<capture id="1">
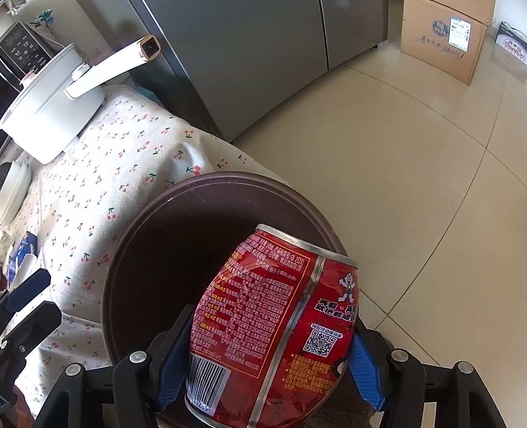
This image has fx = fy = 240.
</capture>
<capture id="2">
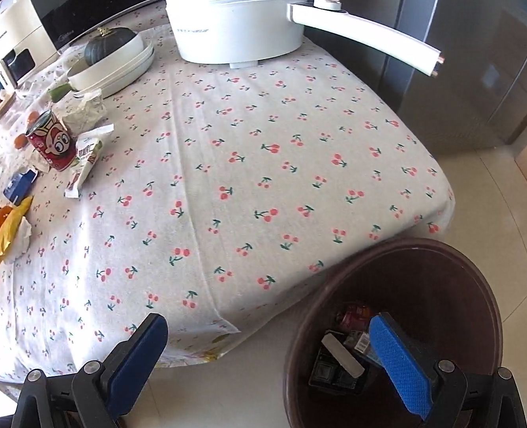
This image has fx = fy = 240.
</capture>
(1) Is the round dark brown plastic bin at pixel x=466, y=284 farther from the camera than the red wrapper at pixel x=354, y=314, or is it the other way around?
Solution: the red wrapper
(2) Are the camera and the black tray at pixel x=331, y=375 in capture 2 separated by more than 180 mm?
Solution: yes
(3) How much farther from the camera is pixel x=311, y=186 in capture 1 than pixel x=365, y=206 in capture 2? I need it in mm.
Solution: 341 mm
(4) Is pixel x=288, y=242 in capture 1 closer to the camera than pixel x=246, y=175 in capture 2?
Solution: yes
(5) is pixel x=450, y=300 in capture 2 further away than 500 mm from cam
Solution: no
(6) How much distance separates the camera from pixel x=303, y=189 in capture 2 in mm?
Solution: around 206 mm
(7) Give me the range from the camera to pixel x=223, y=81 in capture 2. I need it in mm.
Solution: around 305 mm
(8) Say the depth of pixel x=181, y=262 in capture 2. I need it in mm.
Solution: around 180 mm
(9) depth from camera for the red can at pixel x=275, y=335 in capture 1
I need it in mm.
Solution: around 80 mm
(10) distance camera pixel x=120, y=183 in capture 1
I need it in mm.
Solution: around 237 mm
